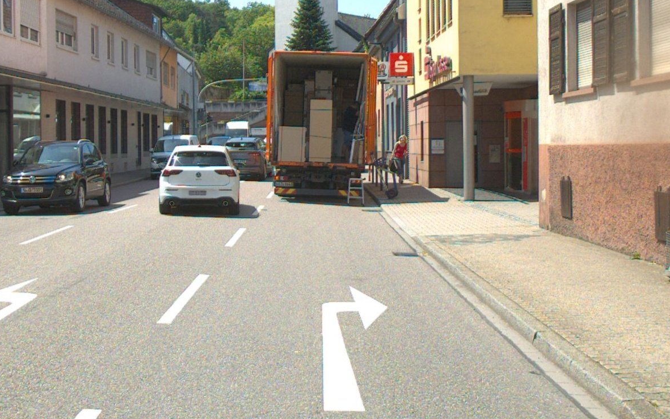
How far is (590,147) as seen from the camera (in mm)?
13934

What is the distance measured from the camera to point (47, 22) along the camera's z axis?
31.6 meters

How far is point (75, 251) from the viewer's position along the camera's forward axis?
1308 centimetres

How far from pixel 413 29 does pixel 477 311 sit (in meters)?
24.9

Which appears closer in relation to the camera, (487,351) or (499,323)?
(487,351)

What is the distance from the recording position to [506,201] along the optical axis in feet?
76.3

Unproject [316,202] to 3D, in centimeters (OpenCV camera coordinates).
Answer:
(-48, -18, 2439)

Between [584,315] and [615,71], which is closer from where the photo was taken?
[584,315]

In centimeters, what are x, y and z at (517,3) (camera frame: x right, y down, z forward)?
(473, -508, 2390)

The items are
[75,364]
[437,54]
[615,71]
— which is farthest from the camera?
[437,54]

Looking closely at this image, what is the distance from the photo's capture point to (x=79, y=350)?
6.97 meters

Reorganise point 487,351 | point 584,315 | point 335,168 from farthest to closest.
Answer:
point 335,168
point 584,315
point 487,351

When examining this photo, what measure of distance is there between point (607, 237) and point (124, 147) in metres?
33.5

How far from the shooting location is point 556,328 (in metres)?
7.66

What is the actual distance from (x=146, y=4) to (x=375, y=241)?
3999 cm

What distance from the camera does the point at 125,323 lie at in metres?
7.87

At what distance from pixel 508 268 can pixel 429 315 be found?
2.73 metres

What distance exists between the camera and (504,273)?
35.4 ft

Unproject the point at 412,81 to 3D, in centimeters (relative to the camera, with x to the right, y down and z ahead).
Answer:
(276, -437, 3285)

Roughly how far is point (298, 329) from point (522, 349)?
1.88 m

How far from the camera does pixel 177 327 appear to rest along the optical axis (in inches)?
309

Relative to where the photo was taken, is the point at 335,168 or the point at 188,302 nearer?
the point at 188,302

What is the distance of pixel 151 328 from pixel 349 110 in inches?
774
